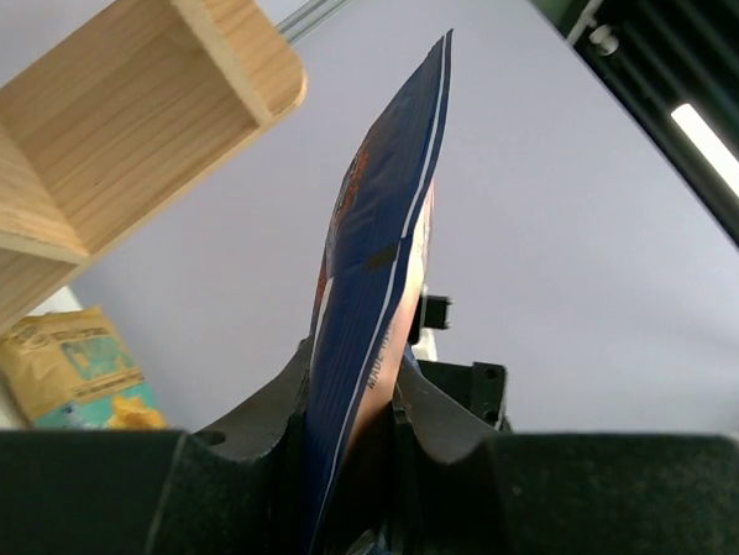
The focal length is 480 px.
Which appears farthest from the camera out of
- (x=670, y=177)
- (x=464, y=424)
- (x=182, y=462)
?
(x=670, y=177)

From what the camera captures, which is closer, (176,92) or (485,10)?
(176,92)

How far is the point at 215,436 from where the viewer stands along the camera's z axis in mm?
75

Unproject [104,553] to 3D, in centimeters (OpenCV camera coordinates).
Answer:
(-1.6, 1.7, 2.8)

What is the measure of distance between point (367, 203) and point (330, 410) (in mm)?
46

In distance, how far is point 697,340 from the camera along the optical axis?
2.641 feet

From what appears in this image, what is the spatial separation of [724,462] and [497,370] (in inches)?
10.72

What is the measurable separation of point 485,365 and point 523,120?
669 mm

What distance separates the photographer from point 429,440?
73mm

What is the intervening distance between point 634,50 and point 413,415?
2.81 m

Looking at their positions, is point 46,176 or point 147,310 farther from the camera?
point 147,310

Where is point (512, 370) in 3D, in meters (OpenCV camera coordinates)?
(0.242, 0.157, 0.815)

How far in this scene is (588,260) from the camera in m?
0.82

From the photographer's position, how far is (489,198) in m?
0.84

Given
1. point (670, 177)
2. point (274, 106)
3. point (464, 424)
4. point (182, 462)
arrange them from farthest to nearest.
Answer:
1. point (670, 177)
2. point (274, 106)
3. point (464, 424)
4. point (182, 462)

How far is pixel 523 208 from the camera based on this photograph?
83.6 centimetres

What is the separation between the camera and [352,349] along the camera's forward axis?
0.09 m

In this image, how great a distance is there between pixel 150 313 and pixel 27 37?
44.9cm

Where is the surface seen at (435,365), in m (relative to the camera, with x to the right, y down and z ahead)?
(0.042, 0.056, 0.308)

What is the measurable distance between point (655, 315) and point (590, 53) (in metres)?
2.26

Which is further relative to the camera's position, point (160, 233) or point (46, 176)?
point (160, 233)

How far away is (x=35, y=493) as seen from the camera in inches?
1.20

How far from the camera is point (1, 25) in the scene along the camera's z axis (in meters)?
0.56
